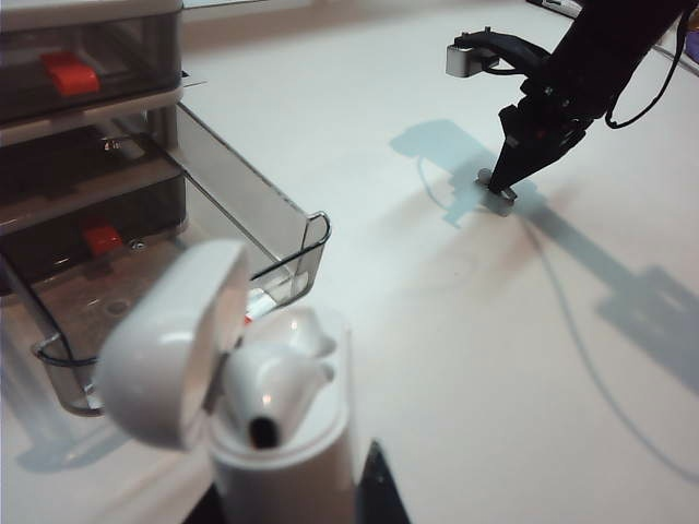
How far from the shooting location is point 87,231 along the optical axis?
285mm

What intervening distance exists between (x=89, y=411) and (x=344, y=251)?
8.20 inches

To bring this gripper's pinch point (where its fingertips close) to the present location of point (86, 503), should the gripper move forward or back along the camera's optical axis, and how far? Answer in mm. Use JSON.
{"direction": "forward", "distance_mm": 124}

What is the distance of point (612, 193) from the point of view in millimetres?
513

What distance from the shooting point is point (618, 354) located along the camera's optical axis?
35.4 centimetres

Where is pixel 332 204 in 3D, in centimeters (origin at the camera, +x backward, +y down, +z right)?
(-40.2, -4.8, -2.1)

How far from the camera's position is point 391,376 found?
0.30 meters

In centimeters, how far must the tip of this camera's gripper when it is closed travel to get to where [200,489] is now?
16.8

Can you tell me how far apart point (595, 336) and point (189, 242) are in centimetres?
29.6

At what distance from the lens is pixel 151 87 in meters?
0.26

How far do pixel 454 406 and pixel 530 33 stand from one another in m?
0.74

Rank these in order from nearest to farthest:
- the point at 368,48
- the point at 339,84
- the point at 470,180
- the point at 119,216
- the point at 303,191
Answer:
the point at 119,216
the point at 303,191
the point at 470,180
the point at 339,84
the point at 368,48

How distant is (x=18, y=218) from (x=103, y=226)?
46 millimetres

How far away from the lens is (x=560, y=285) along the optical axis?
1.290ft

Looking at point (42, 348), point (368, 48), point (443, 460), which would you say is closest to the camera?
point (42, 348)

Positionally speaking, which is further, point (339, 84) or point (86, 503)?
point (339, 84)

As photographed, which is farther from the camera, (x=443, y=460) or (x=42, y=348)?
(x=443, y=460)

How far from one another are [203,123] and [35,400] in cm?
16.5

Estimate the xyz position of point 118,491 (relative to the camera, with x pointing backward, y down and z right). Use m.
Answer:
(-0.225, 0.104, -0.109)

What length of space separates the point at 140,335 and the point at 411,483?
22.6 centimetres

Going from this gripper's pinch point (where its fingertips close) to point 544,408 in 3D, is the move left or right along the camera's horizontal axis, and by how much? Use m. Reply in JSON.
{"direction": "right", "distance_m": 0.124}

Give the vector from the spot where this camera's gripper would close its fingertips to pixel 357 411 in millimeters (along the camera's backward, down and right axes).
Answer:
(-184, 45, 9)

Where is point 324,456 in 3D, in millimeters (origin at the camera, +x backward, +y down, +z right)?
(-67, 26, -5)

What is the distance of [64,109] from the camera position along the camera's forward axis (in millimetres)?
235

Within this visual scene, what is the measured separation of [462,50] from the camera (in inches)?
16.48

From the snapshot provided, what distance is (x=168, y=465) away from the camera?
0.24 m

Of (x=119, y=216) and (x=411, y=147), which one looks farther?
(x=411, y=147)
